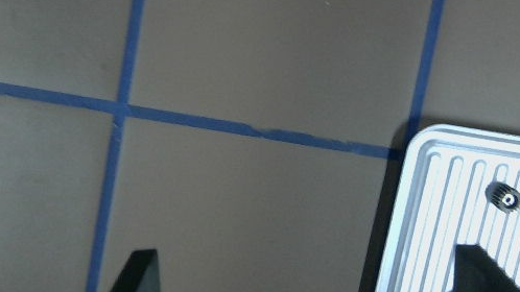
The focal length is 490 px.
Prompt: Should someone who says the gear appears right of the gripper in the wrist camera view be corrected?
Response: No.

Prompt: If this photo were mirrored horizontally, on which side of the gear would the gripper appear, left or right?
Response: Right.

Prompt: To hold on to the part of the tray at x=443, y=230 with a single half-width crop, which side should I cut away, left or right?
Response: Left.

